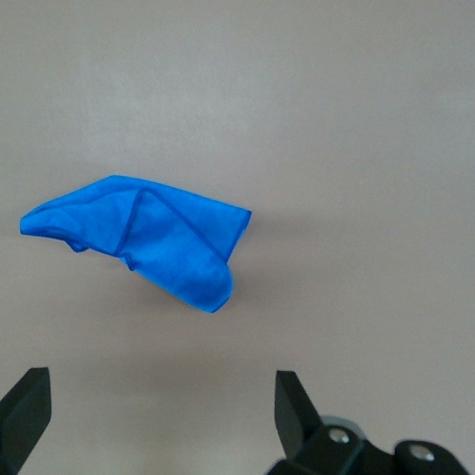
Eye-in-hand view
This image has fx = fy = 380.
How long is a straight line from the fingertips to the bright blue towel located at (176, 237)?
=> About 34.8 centimetres straight-line.
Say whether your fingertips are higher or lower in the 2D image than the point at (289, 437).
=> In the 2D image, the fingertips appear higher than the point at (289, 437).
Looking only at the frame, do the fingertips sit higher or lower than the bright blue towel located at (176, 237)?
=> The fingertips are lower in the frame.
